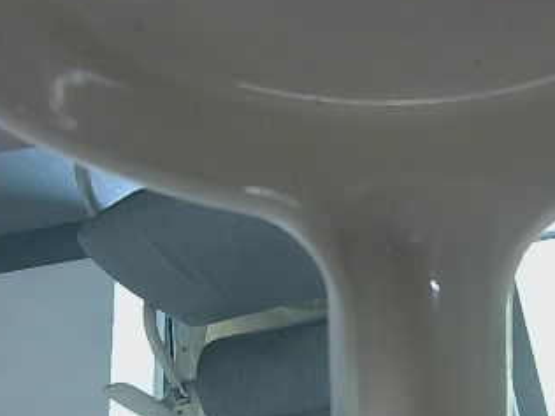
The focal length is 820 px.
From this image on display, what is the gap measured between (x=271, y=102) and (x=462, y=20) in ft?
0.150

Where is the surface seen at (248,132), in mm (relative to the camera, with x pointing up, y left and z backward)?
(15, 6, -168)

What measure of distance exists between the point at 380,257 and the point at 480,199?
2.0 centimetres

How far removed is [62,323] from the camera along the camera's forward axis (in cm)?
249.8

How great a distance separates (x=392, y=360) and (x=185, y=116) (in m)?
0.069

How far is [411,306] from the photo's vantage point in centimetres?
13.2

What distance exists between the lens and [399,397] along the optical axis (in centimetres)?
12.8

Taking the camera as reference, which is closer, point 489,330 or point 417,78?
point 489,330

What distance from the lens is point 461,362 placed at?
12.9 centimetres

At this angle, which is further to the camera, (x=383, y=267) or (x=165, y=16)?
(x=165, y=16)

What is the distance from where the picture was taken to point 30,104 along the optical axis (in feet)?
0.497

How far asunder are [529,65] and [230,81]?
66 mm

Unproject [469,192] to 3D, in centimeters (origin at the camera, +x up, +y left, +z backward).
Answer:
(0.3, -3.3, -14.0)

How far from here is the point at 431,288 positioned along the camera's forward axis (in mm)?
132

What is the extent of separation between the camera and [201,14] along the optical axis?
18.4 cm

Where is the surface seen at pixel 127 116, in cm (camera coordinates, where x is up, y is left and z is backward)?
(1.7, 2.8, -16.2)

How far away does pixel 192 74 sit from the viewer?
184 millimetres

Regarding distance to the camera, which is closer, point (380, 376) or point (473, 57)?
point (380, 376)

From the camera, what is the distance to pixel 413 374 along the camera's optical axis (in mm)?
129

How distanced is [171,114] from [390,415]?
7.6 centimetres

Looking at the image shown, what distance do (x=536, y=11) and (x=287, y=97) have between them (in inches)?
2.27
